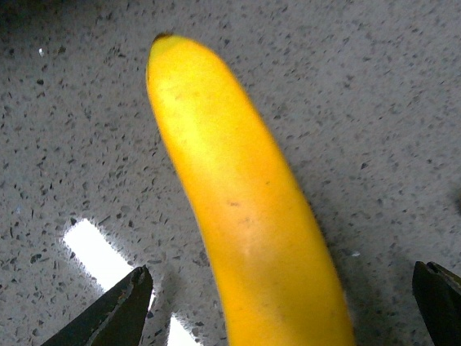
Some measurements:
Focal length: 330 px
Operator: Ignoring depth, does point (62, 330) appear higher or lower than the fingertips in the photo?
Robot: lower
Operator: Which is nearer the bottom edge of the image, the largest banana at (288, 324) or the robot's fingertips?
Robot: the largest banana at (288, 324)
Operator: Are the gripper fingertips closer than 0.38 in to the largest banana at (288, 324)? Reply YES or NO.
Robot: NO
